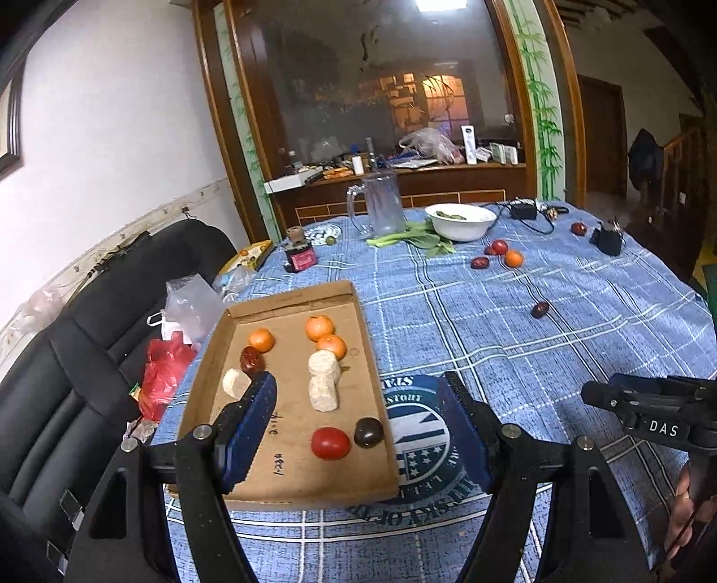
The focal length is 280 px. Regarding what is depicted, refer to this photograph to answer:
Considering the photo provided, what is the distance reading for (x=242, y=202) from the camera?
1.41m

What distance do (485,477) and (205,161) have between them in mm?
1876

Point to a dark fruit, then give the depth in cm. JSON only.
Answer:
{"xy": [369, 432], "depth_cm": 21.4}

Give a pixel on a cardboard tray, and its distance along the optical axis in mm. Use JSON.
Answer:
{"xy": [287, 476], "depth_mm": 203}

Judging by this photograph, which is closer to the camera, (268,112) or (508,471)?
(508,471)

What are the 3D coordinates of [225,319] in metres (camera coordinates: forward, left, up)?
(0.390, 0.202, -0.027)

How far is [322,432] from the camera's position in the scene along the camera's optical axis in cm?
21.2

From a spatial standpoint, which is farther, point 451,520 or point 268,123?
point 268,123

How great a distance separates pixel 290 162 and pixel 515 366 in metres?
1.48

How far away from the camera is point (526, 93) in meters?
0.69

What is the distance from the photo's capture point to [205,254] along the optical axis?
3.851 feet

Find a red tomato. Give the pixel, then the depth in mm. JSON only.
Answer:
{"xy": [330, 443], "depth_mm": 205}

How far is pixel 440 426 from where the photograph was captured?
0.22m

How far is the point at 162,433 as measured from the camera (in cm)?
24.5

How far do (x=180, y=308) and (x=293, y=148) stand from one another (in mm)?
1059

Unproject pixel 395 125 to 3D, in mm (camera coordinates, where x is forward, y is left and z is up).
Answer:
(1069, -173, 810)

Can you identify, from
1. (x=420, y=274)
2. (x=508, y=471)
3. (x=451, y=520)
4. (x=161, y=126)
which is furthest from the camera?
(x=161, y=126)

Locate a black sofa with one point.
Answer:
(90, 359)

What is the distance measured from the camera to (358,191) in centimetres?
54.9

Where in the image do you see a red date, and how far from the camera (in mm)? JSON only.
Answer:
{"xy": [251, 359], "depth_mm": 307}

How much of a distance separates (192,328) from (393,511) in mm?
767

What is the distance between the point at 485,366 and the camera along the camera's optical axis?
265 millimetres
